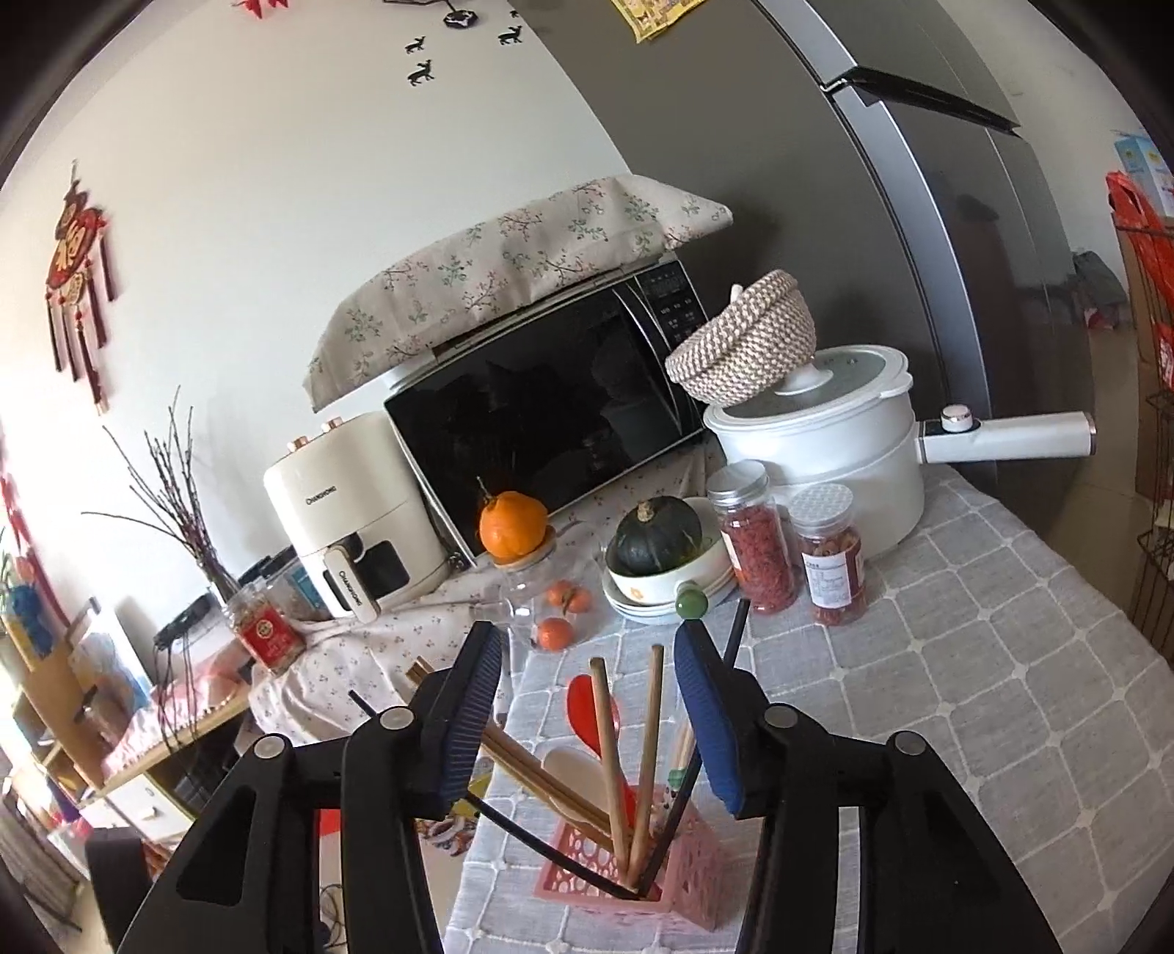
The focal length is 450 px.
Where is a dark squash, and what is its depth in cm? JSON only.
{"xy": [658, 538], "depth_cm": 47.0}
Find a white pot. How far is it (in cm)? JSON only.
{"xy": [837, 422], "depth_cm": 33.5}
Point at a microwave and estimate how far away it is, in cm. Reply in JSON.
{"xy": [548, 402], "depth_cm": 56.5}
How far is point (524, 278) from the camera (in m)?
0.499
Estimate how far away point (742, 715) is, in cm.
7.7
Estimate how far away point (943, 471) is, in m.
0.439
